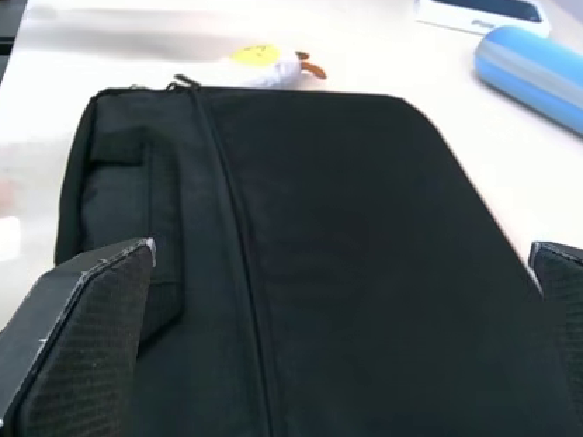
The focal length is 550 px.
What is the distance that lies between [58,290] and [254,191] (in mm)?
297

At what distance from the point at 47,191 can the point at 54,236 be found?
0.148ft

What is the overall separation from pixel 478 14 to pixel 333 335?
587mm

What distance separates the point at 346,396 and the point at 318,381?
0.050 feet

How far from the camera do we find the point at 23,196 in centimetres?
37.8

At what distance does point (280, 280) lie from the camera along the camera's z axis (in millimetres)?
316

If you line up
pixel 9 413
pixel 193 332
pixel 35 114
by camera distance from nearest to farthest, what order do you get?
pixel 9 413
pixel 193 332
pixel 35 114

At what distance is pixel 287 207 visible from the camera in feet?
1.185

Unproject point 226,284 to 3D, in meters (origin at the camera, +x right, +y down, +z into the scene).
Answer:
(-0.036, 0.037, 0.310)

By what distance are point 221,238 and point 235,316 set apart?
6.0 cm

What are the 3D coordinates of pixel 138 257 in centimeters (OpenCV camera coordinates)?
(-2.7, 0.7, 9.9)

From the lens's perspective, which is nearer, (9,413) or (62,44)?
(9,413)

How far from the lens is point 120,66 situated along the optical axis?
1.714ft

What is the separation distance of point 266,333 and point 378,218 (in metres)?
0.128

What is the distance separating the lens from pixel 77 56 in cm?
52.3

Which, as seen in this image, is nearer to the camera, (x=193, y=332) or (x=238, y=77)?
(x=193, y=332)

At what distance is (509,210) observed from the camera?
0.455 meters

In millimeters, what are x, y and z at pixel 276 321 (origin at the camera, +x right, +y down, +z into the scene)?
(-8, 54, 293)

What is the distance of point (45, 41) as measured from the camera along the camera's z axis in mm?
535

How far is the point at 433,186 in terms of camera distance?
1.368 ft

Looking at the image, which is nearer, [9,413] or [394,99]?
[9,413]

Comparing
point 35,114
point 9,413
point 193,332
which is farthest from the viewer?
point 35,114

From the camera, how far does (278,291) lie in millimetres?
309
